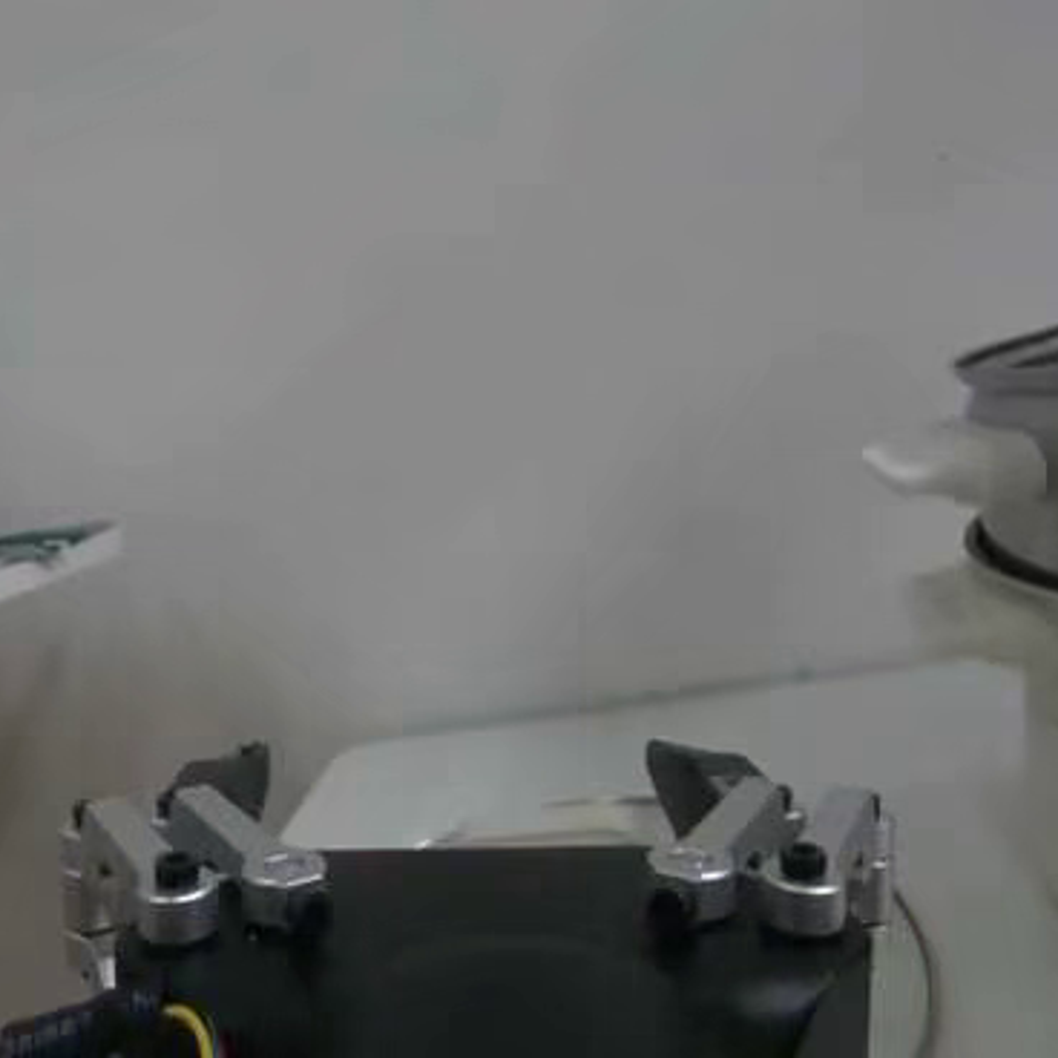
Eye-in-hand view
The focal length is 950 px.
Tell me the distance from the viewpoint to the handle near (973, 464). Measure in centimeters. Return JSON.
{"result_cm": 31.7}

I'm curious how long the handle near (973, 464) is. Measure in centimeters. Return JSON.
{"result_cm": 5.9}

